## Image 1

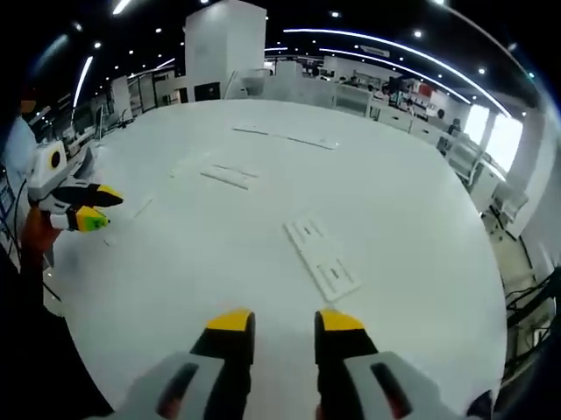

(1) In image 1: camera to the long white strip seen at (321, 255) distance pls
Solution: about 19.1 centimetres
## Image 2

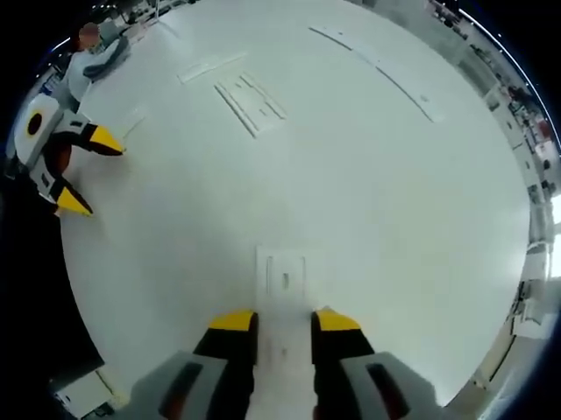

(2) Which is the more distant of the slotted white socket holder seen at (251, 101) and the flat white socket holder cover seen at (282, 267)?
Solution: the slotted white socket holder
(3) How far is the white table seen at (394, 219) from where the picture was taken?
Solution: about 14.0 centimetres
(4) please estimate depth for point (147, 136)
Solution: about 15.0 centimetres
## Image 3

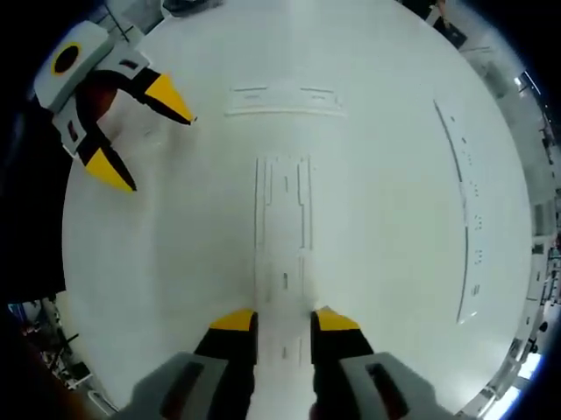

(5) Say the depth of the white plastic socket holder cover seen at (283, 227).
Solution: about 13.0 centimetres
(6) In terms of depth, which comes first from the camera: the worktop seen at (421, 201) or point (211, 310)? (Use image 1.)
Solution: point (211, 310)
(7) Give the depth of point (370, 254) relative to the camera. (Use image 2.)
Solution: about 13.5 centimetres
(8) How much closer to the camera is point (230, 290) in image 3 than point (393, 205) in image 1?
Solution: 13.7 centimetres
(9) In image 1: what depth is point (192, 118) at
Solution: about 64.3 centimetres
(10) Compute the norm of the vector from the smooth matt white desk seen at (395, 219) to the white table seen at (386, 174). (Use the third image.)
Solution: about 3.8 centimetres
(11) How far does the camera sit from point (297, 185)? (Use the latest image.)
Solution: about 13.2 centimetres
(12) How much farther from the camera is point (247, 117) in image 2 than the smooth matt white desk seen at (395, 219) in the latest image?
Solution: 2.1 centimetres
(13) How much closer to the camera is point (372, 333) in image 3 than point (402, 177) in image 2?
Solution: 2.4 centimetres
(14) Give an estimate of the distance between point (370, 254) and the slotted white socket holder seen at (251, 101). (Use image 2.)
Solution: about 18.1 centimetres
